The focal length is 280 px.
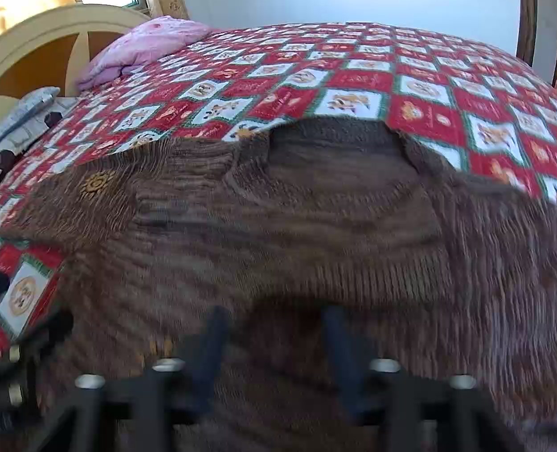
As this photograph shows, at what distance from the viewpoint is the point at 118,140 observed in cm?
37.8

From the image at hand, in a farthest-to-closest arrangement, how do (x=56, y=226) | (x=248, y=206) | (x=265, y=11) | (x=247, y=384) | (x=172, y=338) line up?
1. (x=265, y=11)
2. (x=56, y=226)
3. (x=248, y=206)
4. (x=172, y=338)
5. (x=247, y=384)

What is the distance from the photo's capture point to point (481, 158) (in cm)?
21.7

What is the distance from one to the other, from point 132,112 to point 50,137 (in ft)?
1.318

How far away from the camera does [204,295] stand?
15.4cm

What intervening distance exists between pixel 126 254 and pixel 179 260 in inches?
2.11

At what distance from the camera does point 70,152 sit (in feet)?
1.350

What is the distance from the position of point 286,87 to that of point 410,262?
0.332 metres

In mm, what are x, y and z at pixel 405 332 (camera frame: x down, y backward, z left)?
(53, -120, -64)

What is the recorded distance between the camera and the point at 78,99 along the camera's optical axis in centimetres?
79.1

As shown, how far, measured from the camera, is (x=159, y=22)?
100.4 centimetres

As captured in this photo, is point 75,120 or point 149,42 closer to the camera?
point 75,120

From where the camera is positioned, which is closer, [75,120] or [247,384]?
[247,384]

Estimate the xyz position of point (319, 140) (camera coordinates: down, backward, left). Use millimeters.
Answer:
(-80, -247, -38)

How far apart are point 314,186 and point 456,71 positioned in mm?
482

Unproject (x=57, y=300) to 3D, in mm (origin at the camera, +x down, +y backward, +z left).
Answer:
(58, -163, 180)

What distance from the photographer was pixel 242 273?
0.161 meters

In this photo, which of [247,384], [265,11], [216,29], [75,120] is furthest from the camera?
[265,11]

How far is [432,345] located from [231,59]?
2.344 feet

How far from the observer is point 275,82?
414mm

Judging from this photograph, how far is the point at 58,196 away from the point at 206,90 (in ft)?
1.027

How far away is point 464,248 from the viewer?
0.471 feet

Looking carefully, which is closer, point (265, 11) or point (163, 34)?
point (163, 34)
